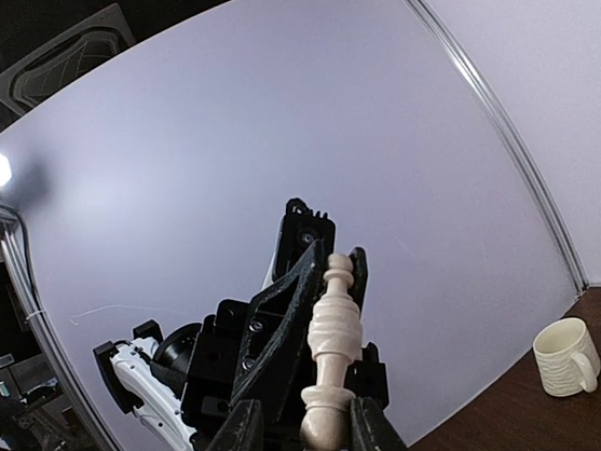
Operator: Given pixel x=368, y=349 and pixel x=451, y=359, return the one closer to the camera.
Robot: pixel x=368, y=349
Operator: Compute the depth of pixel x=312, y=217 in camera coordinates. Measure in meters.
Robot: 0.238 metres
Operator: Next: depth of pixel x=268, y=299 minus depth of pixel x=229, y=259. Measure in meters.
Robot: -0.443 metres
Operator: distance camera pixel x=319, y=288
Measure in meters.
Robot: 0.124 metres
